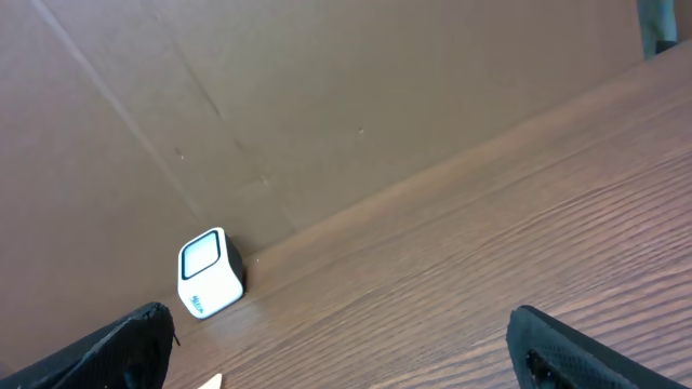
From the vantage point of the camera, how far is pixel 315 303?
1.462 feet

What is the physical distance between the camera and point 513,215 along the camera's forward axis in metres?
0.402

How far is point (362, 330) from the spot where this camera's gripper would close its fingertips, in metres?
0.290

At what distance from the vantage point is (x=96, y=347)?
0.222ft

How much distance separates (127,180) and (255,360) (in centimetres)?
41.7

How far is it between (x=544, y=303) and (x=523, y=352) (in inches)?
9.48

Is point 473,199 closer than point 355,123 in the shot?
Yes

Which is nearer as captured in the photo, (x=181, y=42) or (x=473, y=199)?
(x=473, y=199)

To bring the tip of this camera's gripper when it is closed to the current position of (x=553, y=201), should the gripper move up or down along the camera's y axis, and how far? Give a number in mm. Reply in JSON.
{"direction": "up", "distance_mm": 25}

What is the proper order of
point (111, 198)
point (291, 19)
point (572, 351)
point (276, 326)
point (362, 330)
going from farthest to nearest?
point (111, 198)
point (291, 19)
point (276, 326)
point (362, 330)
point (572, 351)

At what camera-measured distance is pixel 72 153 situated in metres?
0.598

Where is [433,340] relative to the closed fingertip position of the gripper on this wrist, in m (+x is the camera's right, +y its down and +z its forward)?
(0.080, 0.096, 0.215)

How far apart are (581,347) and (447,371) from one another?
0.794 ft

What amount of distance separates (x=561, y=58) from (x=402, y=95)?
268 mm

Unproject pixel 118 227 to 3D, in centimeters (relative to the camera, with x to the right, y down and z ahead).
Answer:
(-42.1, 6.5, 65.4)

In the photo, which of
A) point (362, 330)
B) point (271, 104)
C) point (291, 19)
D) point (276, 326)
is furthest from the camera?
point (271, 104)

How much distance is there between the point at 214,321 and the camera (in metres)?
0.529

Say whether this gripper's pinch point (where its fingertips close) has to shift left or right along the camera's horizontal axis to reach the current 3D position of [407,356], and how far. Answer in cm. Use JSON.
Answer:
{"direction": "right", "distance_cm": 5.7}

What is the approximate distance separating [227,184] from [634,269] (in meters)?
0.569

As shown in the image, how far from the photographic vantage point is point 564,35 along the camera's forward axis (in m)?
0.560

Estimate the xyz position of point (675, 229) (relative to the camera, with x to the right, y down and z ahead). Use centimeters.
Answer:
(27.5, 3.0, 28.7)

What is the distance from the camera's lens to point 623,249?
29.5 cm

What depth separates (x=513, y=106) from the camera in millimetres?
600

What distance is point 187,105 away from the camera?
0.576m

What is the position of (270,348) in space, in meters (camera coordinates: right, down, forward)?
(-0.084, 0.182, 0.409)

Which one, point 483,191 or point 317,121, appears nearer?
point 483,191
